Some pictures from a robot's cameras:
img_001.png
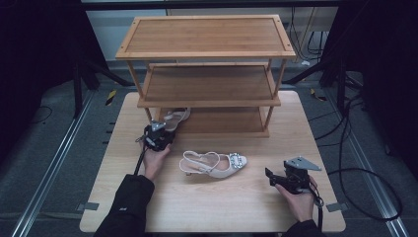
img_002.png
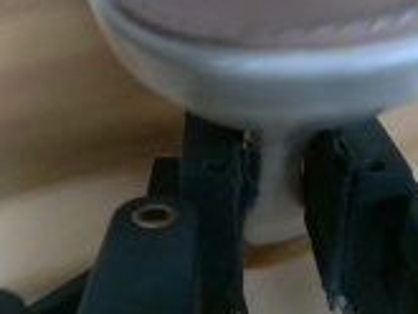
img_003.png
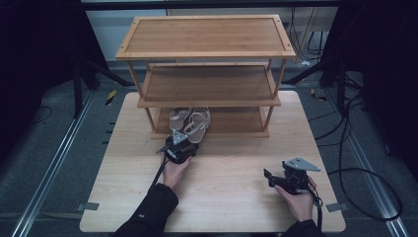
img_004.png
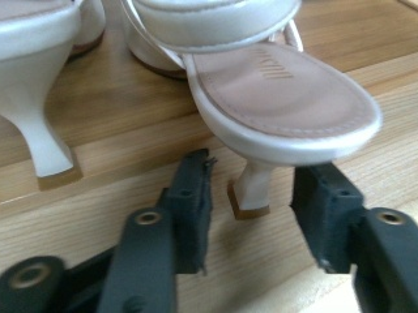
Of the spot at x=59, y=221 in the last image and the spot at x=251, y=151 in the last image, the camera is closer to the spot at x=251, y=151 in the last image.
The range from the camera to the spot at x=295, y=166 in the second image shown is 10cm.
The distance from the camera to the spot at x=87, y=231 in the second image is 13cm.
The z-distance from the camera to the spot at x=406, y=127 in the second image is 14cm.
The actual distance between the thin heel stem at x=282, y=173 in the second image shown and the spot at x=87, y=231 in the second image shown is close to 5cm.
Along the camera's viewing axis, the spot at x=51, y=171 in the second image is 14cm out.
